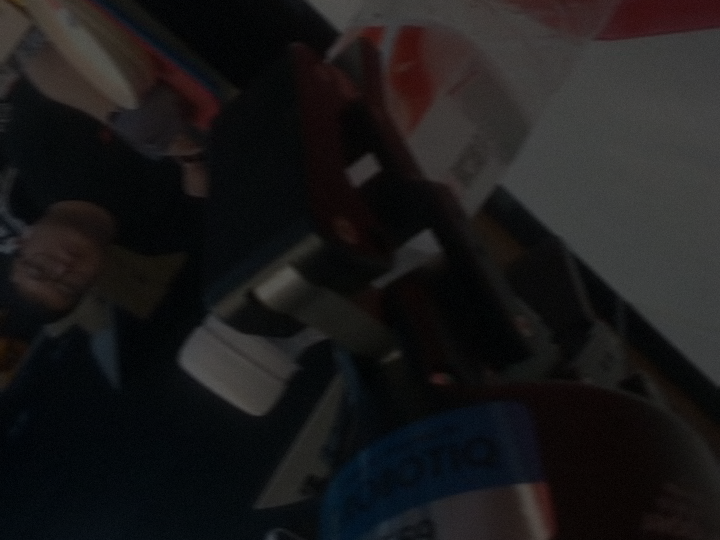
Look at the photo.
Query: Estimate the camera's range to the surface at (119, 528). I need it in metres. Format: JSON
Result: {"value_m": 2.74}
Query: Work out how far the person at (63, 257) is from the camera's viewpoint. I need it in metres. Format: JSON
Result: {"value_m": 1.79}
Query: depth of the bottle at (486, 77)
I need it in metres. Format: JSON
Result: {"value_m": 0.23}
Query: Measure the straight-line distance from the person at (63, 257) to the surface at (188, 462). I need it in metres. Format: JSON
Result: {"value_m": 1.13}
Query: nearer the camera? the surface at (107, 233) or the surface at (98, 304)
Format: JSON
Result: {"value": "surface at (107, 233)"}
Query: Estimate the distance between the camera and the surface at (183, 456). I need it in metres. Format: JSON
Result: {"value_m": 2.75}
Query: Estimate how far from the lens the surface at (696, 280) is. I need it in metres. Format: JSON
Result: {"value_m": 0.59}
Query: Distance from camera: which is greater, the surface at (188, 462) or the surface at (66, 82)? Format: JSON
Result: {"value": "surface at (188, 462)"}
